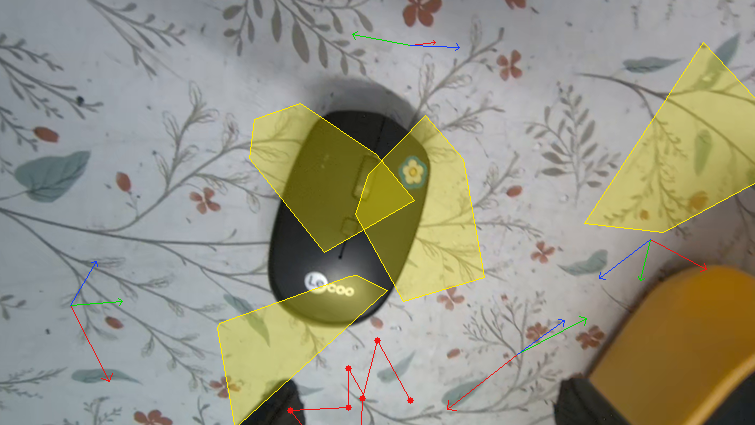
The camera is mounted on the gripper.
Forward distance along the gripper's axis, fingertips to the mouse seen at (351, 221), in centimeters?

About 6.0cm along the axis.

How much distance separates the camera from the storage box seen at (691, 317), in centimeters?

Roughly 17.2cm from the viewpoint.

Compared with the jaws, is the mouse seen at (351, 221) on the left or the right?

I'd say left.

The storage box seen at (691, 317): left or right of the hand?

Pretty sure it's right.

